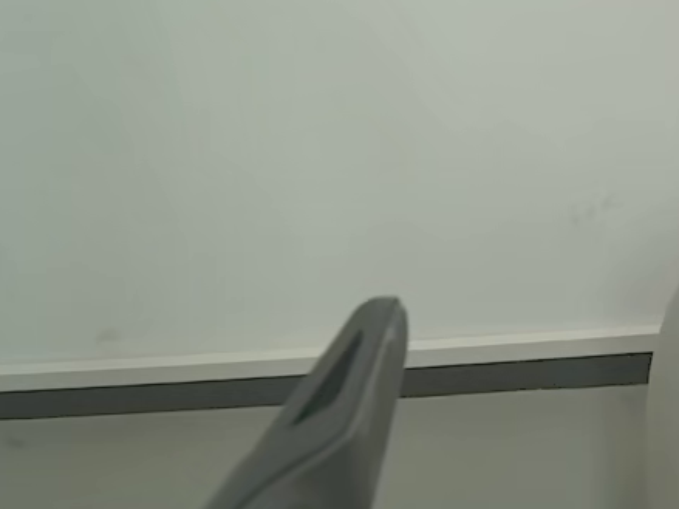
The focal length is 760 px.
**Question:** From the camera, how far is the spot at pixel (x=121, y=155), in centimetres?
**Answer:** Roughly 73.3 centimetres

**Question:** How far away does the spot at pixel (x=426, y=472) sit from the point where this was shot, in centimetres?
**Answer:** Roughly 72.2 centimetres

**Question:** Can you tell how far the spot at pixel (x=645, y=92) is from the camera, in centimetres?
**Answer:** Roughly 58.8 centimetres

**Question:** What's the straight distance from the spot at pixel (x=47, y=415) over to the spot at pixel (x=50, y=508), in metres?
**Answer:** Roughly 0.138 metres

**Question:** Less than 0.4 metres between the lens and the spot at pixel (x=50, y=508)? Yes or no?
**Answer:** No

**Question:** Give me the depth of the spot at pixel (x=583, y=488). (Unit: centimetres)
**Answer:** Roughly 65.3 centimetres

